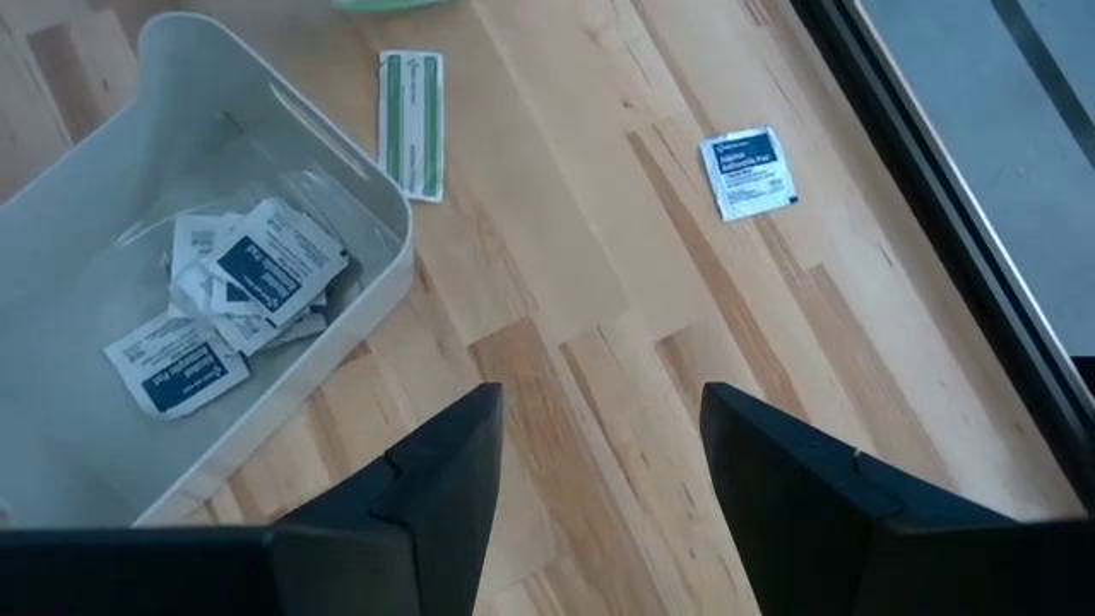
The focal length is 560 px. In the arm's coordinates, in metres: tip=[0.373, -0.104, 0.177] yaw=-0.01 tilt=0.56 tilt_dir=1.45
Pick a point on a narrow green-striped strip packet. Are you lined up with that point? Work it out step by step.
Narrow green-striped strip packet: pixel (413, 69)
Spot straight below the gripper: (553, 412)
Offset right in the picture ≈ -0.081 m
Offset up in the picture ≈ 0.190 m
Picture right, in the arm's axes = (cos(yaw), sin(yaw)) = (cos(-0.01), sin(-0.01)) = (1.000, -0.010)
Picture up, in the arm's axes = (-sin(yaw), cos(yaw)) = (0.010, 1.000)
Move = offset right × picture right + offset up × picture up = -0.081 × (1.000, -0.010) + 0.190 × (0.010, 1.000) = (-0.079, 0.191) m
New position = tip + move = (0.373, -0.104) + (-0.079, 0.191) = (0.294, 0.087) m
Distance to move = √((-0.079)² + 0.191²) = 0.207 m
Lined up (within 0.02 m)? 0.207 ≥ 0.02, so no
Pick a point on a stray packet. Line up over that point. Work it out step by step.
Stray packet: pixel (750, 180)
Spot straight below the gripper: (553, 412)
Offset right in the picture ≈ 0.115 m
Offset up in the picture ≈ 0.134 m
Picture right, in the arm's axes = (cos(yaw), sin(yaw)) = (cos(-0.01), sin(-0.01)) = (1.000, -0.010)
Picture up, in the arm's axes = (-sin(yaw), cos(yaw)) = (0.010, 1.000)
Move = offset right × picture right + offset up × picture up = 0.115 × (1.000, -0.010) + 0.134 × (0.010, 1.000) = (0.116, 0.133) m
New position = tip + move = (0.373, -0.104) + (0.116, 0.133) = (0.489, 0.029) m
Distance to move = √(0.116² + 0.133²) = 0.176 m
Lined up to begin with (within 0.02 m)? 0.176 ≥ 0.02, so no
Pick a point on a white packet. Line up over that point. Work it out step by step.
White packet: pixel (279, 255)
Spot straight below the gripper: (553, 412)
Offset right in the picture ≈ -0.139 m
Offset up in the picture ≈ 0.077 m
Picture right, in the arm's axes = (cos(yaw), sin(yaw)) = (cos(-0.01), sin(-0.01)) = (1.000, -0.010)
Picture up, in the arm's axes = (-sin(yaw), cos(yaw)) = (0.010, 1.000)
Move = offset right × picture right + offset up × picture up = -0.139 × (1.000, -0.010) + 0.077 × (0.010, 1.000) = (-0.138, 0.078) m
New position = tip + move = (0.373, -0.104) + (-0.138, 0.078) = (0.235, -0.026) m
Distance to move = √((-0.138)² + 0.078²) = 0.159 m
Lined up to begin with (within 0.02 m)? 0.159 ≥ 0.02, so no
